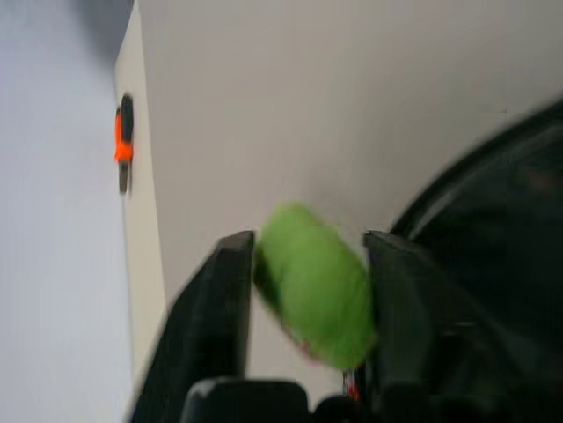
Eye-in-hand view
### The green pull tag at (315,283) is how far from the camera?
87 millimetres

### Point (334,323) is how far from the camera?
85 millimetres

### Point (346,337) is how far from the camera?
85 millimetres

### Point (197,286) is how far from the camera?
72 millimetres

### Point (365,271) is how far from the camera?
94 millimetres

